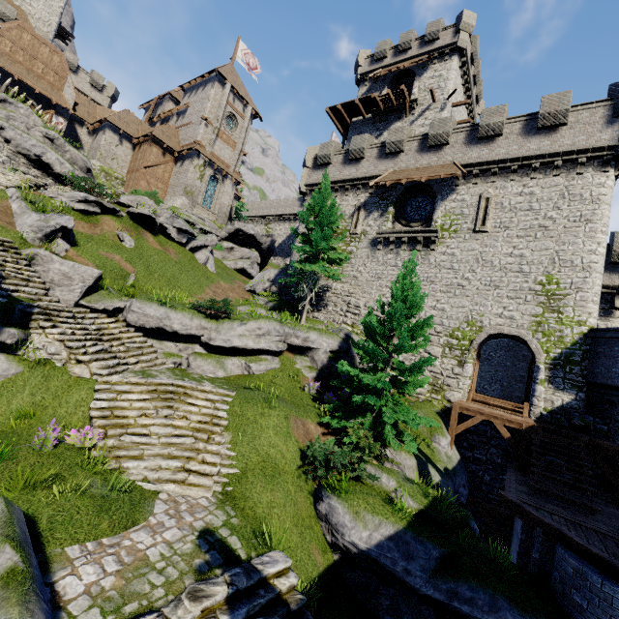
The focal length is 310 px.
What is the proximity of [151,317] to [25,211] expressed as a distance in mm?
7547

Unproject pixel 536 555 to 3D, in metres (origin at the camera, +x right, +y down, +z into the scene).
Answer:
(6.07, 6.59, 8.28)

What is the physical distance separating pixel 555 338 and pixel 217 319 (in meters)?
16.8

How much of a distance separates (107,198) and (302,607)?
924 inches

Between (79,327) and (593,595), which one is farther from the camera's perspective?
(79,327)

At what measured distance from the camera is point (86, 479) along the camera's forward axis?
22.6 ft

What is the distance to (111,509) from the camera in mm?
6414

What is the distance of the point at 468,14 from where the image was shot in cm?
2742

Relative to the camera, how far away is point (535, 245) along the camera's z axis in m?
16.9

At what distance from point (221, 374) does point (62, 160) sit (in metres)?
20.2

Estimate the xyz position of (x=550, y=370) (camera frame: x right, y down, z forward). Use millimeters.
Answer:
(11988, 3051, 15375)

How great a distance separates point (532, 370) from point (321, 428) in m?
12.6

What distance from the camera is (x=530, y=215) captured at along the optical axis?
17.3m

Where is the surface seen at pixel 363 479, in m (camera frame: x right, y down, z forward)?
(1.67, 5.29, 9.64)

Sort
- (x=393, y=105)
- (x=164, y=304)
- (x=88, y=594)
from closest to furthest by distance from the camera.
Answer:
(x=88, y=594) < (x=164, y=304) < (x=393, y=105)

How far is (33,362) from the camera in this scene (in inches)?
368

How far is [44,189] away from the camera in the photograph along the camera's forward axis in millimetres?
17312

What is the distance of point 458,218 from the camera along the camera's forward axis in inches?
763

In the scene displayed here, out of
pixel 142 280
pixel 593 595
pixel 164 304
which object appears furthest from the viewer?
pixel 142 280

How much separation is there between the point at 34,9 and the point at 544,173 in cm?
6144

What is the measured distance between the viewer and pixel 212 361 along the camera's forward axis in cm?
1373

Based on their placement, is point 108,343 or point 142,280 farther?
point 142,280

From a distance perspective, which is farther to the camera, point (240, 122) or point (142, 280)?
point (240, 122)
